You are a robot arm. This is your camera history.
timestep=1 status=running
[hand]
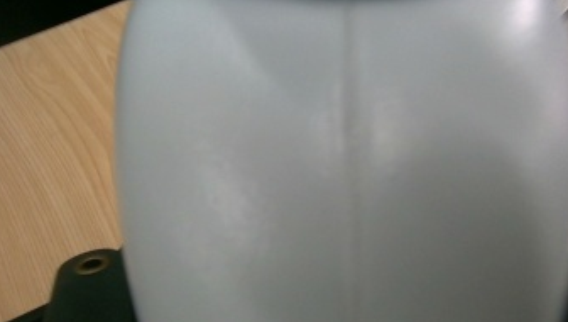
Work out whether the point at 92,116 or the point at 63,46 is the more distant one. The point at 63,46
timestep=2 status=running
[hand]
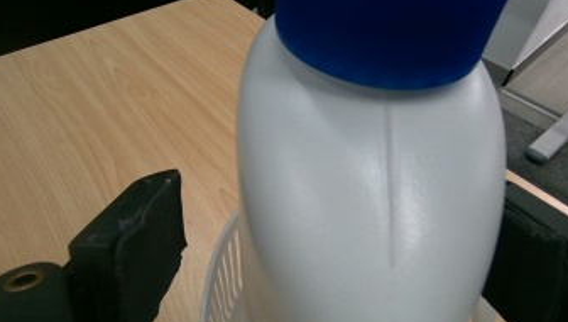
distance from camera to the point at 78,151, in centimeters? Approximately 32.8 cm
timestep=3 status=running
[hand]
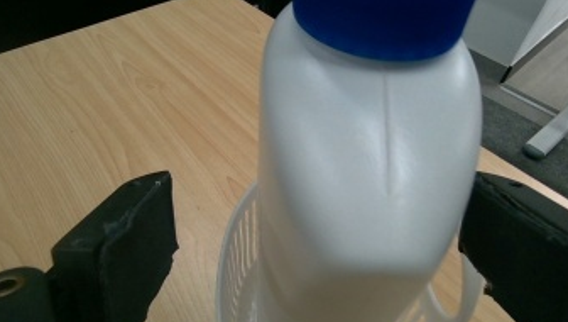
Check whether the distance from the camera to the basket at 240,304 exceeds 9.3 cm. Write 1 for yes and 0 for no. 1
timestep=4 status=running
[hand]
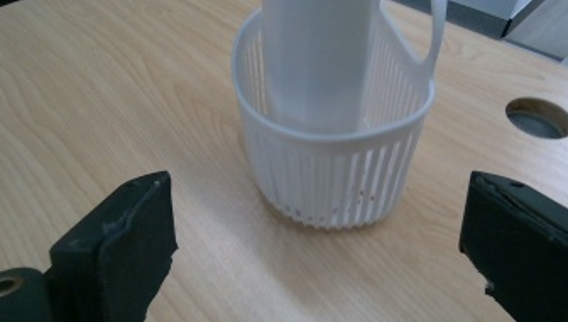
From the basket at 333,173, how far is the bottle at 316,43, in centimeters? Approximately 6.4 cm
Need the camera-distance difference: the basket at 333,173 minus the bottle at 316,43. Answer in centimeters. Approximately 3.6 cm
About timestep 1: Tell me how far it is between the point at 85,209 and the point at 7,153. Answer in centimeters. Approximately 10.4 cm
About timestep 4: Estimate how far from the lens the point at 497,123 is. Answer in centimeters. Approximately 28.9 cm
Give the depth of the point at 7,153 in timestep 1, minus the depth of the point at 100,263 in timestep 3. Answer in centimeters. 24.5 cm
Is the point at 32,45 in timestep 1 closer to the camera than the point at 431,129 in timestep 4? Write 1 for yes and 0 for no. 0
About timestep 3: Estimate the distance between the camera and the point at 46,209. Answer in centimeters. Approximately 29.1 cm
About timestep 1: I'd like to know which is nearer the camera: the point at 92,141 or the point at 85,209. The point at 85,209
